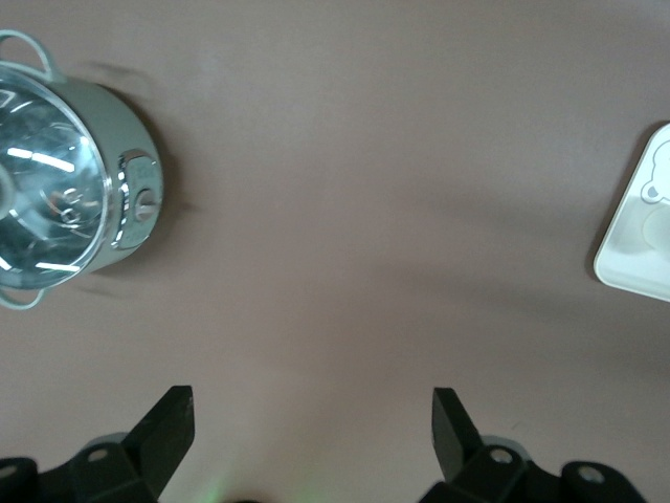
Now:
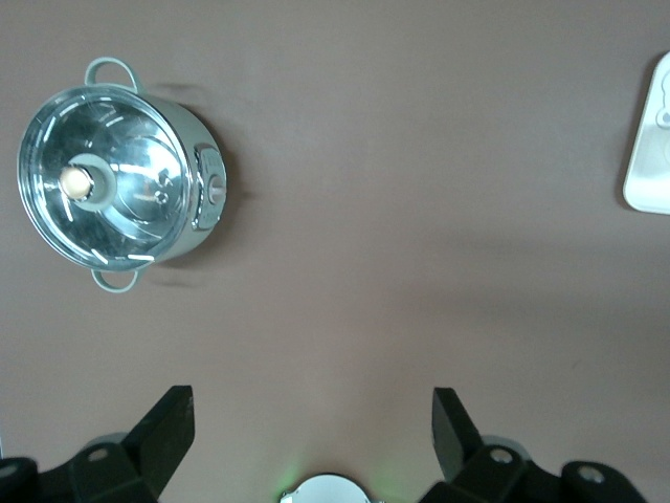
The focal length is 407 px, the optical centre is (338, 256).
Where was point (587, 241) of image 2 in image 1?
[549, 307]
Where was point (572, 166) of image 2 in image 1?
[546, 227]
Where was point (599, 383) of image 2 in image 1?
[536, 446]
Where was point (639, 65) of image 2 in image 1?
[634, 131]
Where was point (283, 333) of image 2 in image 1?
[215, 359]
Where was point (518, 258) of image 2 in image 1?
[475, 315]
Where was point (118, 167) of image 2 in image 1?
[32, 159]
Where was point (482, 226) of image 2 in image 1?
[442, 277]
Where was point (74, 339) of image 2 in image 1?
out of view
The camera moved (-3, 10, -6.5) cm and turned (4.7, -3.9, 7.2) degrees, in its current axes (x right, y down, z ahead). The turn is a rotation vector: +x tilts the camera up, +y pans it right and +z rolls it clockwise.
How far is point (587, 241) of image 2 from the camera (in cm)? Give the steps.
Match in image 1: (549, 307)
Lens distortion: small
Corrected for the turn = (549, 307) rotated by (-4.7, 3.9, -7.2) degrees = (595, 314)
Parallax in y = 314 - 241 = 73 px
Pixels from centre = 314 - 256 = 58 px
Depth = (focal length * move down - pixels from centre * move ahead) / parallax = (407 * 10 - 58 * (-6.5)) / 73 = (4070 - (-377)) / 73 = 4447 / 73 = 60.9 cm
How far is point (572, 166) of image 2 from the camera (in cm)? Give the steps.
Match in image 1: (546, 227)
Lens distortion: small
Corrected for the turn = (546, 227) rotated by (-4.7, 3.9, -7.2) degrees = (578, 231)
Parallax in y = 231 - 166 = 65 px
Pixels from centre = 231 - 256 = -25 px
Depth = (focal length * move down - pixels from centre * move ahead) / parallax = (407 * 10 - (-25) * (-6.5)) / 65 = (4070 - 162.5) / 65 = 3907.5 / 65 = 60.1 cm
